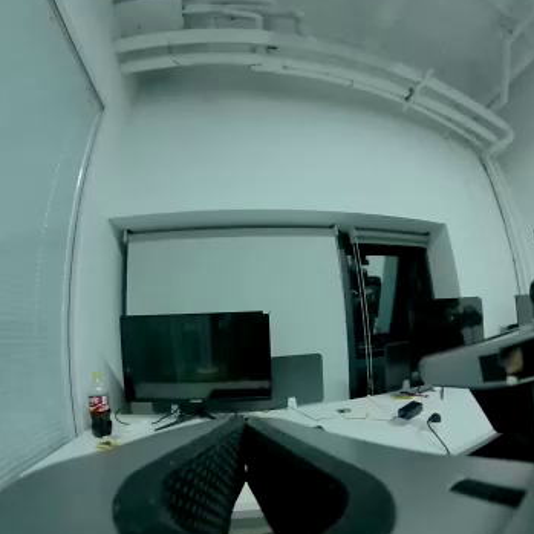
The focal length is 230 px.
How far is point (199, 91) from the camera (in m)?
1.41
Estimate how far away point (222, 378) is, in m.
0.91
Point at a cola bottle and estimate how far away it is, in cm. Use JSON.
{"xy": [101, 413], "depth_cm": 74.2}
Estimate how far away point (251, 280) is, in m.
1.32
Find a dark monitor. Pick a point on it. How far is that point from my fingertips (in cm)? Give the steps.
Where the fingertips would meet: pixel (258, 406), depth ≈ 11.0 cm
Dark monitor: pixel (196, 355), depth ≈ 91.0 cm
Ahead = object depth - fingertip depth = 91.0 - 11.0 = 80.0 cm
Right of the fingertips ≈ -19.3 cm
Down from the fingertips ≈ 17.3 cm
Straight-line distance = √(ahead² + right² + down²) = √(80.0² + (-19.3)² + 17.3²) = 84.1 cm
